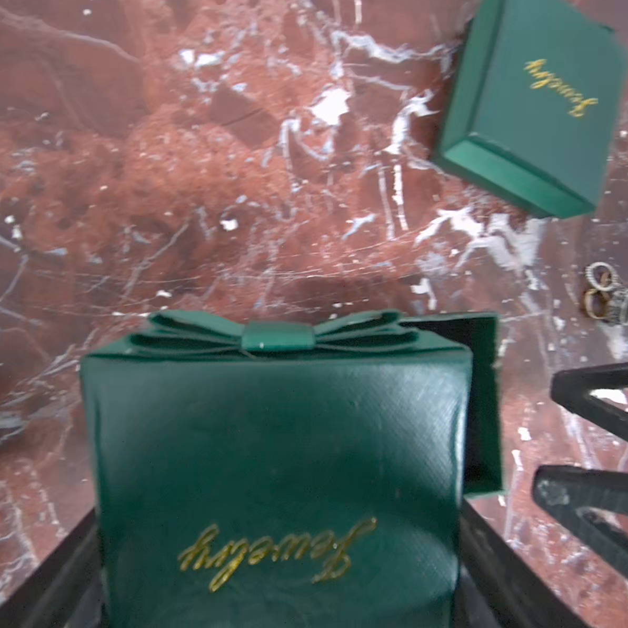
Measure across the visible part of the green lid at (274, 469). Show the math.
Real size ≈ 8.0 cm
Endpoints: (95, 469), (463, 469)
Size in pixels = 463 - 95 = 368 px
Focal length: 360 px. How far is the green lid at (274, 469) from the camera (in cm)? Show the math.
Distance from the camera = focal length · real size / size in pixels = 360 · 8.0 / 368 = 7.8 cm
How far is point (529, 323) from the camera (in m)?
0.213
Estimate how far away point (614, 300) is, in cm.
22.5
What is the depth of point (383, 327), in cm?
8.2
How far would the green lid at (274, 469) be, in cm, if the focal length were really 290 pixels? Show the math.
Distance from the camera = focal length · real size / size in pixels = 290 · 8.0 / 368 = 6.3 cm
